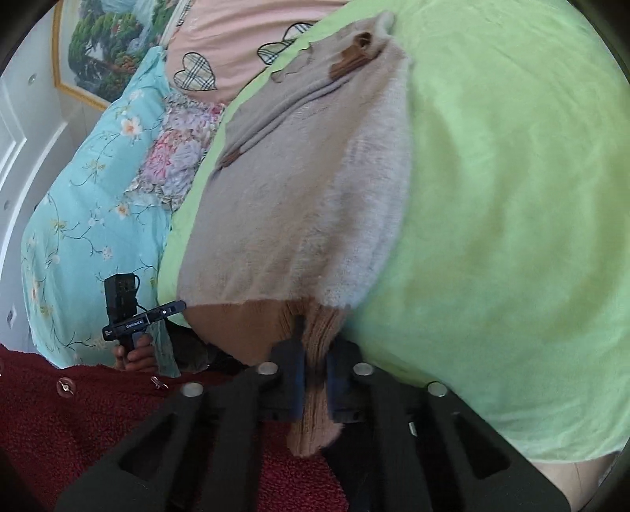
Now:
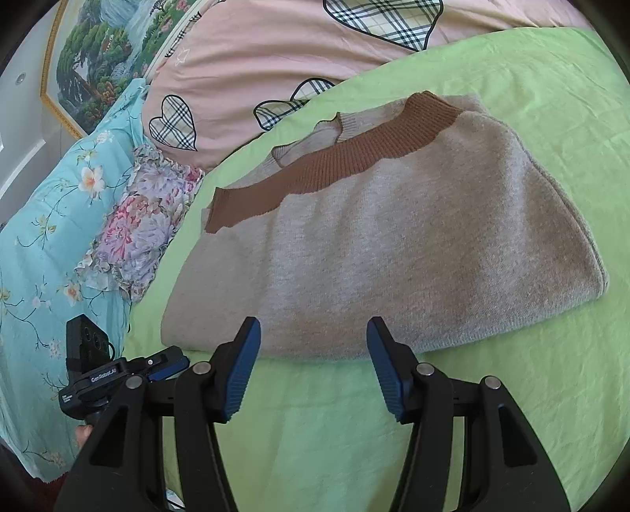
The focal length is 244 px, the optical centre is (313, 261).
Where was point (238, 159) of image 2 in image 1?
[250, 88]
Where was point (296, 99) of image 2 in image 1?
[287, 39]
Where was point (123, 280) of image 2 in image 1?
[164, 196]
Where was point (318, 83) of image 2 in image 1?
[301, 26]
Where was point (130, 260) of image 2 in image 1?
[170, 177]
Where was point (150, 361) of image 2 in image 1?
moved
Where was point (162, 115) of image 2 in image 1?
[184, 69]
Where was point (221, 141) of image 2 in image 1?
[235, 78]
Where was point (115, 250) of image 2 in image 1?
[158, 171]
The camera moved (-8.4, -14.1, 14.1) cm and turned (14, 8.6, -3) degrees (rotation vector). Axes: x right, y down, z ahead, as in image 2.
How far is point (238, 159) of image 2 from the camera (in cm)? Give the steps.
In image 1: (250, 88)
Lens distortion: too large to triangulate
Estimated depth: about 51.7 cm
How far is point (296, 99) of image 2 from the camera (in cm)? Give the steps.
In image 1: (287, 39)
Lens distortion: too large to triangulate
Estimated depth: about 42.7 cm
